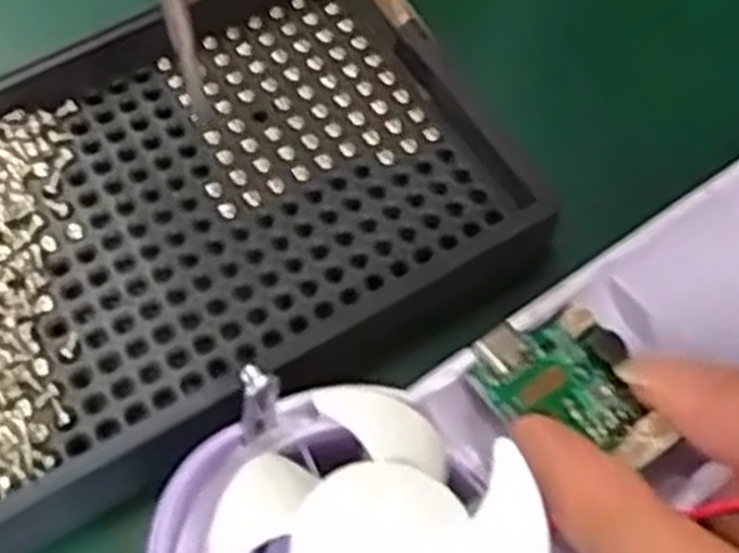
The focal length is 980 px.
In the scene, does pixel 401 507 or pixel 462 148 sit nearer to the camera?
pixel 401 507

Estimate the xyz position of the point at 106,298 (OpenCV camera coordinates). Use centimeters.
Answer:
(-5.3, 0.4, 19.3)

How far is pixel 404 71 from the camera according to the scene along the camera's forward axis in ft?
0.72

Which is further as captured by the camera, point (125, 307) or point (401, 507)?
point (125, 307)

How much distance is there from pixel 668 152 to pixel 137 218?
177 mm

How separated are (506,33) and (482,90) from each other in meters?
0.02

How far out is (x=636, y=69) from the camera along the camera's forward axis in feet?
1.02

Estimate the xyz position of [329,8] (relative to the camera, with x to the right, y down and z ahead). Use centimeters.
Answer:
(-1.0, -6.4, 22.8)

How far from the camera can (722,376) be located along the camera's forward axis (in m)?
0.17

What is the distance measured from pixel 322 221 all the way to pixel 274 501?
0.07 meters

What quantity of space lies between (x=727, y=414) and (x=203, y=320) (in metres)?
0.10

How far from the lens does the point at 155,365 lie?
0.19 metres

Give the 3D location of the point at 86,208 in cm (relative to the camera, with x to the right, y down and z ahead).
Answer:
(-6.0, -1.4, 20.2)

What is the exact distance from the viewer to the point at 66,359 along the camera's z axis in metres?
0.19

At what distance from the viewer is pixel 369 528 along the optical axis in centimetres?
14.0

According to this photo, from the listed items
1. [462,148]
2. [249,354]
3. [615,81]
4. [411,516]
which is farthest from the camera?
[615,81]

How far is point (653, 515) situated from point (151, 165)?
0.401ft

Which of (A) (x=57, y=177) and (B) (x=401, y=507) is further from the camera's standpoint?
(A) (x=57, y=177)

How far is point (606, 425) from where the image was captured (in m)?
0.17

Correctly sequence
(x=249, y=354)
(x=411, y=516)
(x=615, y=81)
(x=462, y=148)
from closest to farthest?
(x=411, y=516) < (x=249, y=354) < (x=462, y=148) < (x=615, y=81)

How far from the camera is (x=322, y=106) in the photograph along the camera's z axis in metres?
0.21

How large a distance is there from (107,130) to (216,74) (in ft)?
0.09

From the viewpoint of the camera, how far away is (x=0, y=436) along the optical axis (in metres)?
0.18
